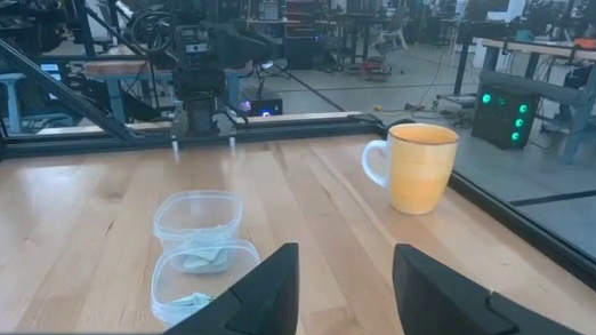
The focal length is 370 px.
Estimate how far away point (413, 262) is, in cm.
9.0
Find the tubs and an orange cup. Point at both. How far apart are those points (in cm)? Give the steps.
Tubs: pixel (198, 217), depth: about 41.4 cm
Orange cup: pixel (421, 166), depth: about 45.8 cm
Difference in the image plane: about 27.4 cm
Depth difference = 45.8 - 41.4 = 4.4 cm
Distance = sqrt(difference in the image plane^2 + depth difference^2) = sqrt(27.4^2 + 4.4^2) = 27.8 cm
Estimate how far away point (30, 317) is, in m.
0.32
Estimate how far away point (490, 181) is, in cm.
308.5
